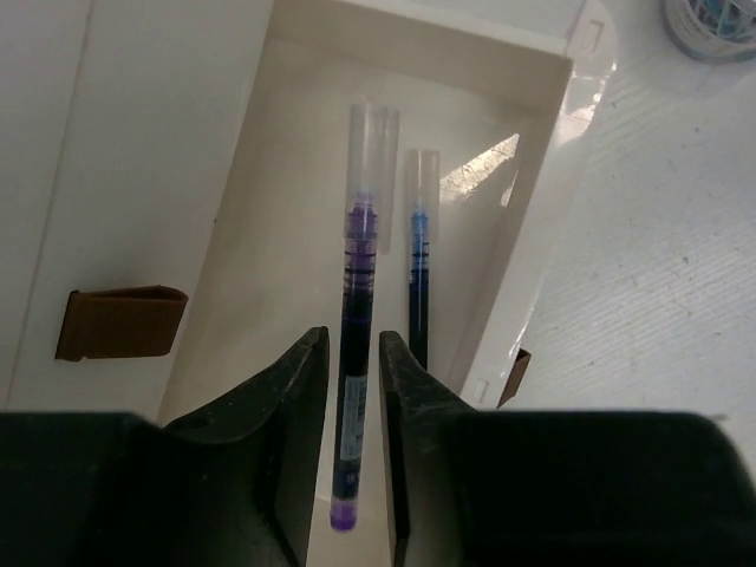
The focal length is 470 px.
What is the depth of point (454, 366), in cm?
24.2
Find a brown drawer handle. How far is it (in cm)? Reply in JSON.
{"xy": [118, 321], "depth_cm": 13.3}
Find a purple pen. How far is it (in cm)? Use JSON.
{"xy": [358, 247], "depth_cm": 15.1}
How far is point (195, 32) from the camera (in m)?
0.13
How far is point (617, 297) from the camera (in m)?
0.22
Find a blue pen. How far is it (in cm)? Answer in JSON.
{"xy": [418, 261], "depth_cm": 23.7}
